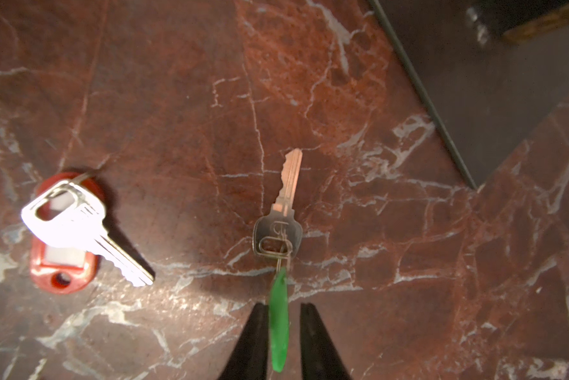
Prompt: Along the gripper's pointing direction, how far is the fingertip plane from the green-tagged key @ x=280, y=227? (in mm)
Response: About 29 millimeters.

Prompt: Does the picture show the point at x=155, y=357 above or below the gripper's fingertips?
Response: Below.

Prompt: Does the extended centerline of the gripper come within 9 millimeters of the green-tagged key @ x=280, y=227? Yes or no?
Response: No.

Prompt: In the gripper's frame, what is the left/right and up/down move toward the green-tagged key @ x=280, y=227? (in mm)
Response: 3 millimeters to the left, 21 millimeters up.

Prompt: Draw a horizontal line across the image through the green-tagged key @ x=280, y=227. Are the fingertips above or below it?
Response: Below.

